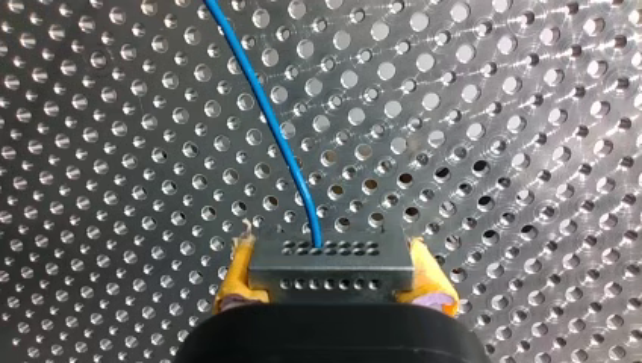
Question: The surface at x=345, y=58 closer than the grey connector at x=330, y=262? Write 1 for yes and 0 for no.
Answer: 0

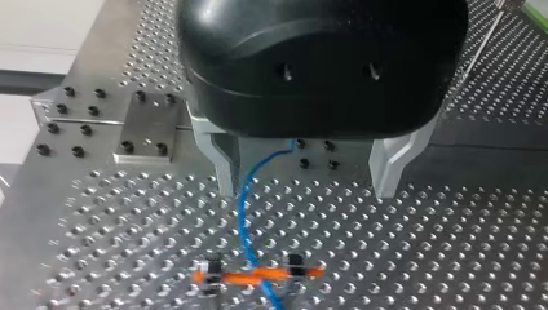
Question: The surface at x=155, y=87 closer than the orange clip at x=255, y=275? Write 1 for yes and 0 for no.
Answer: 0

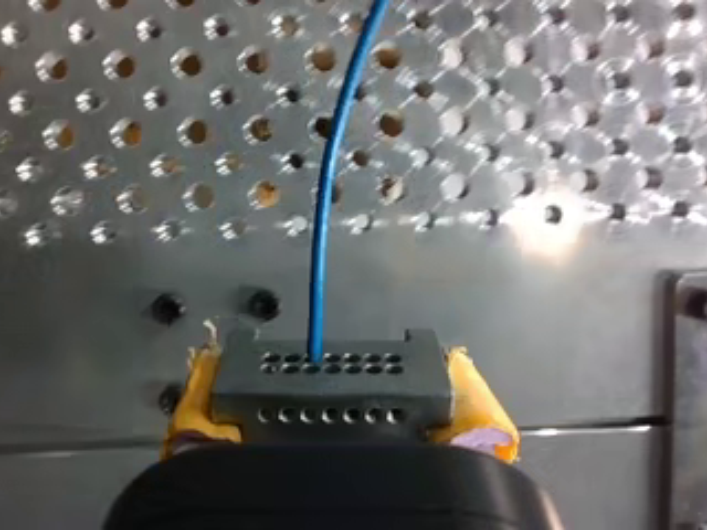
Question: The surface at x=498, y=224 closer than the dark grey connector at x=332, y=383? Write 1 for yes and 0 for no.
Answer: 0

